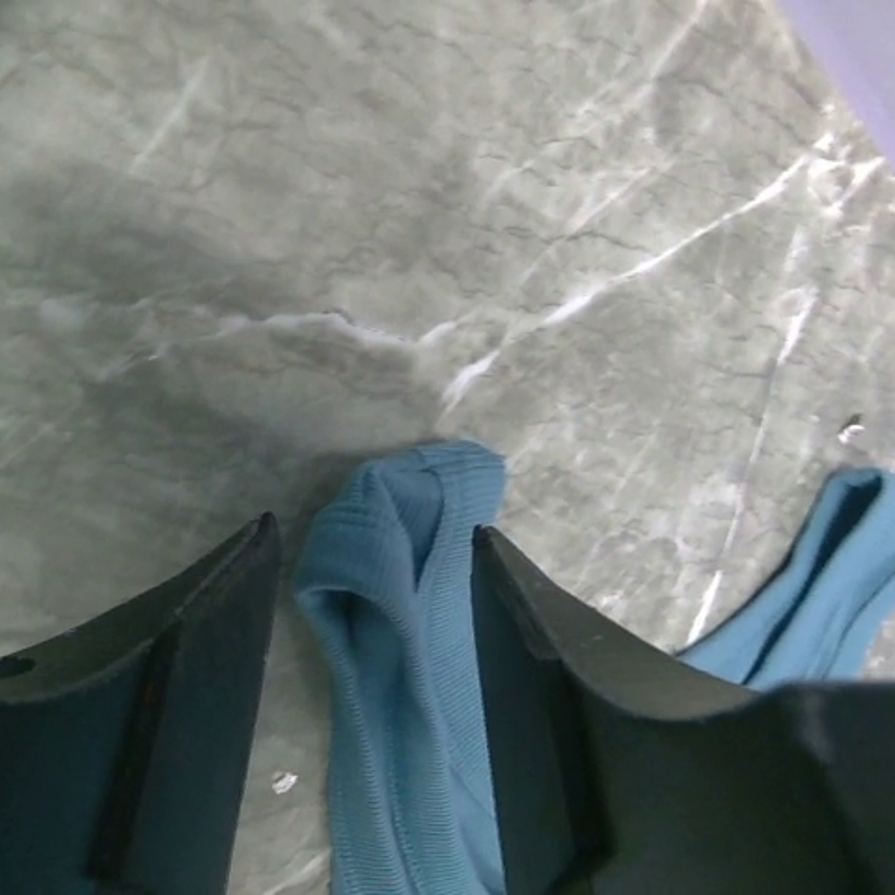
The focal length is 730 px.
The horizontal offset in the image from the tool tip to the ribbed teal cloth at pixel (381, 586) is 0.1 cm right.
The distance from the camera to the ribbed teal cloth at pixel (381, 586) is 17.0 cm.
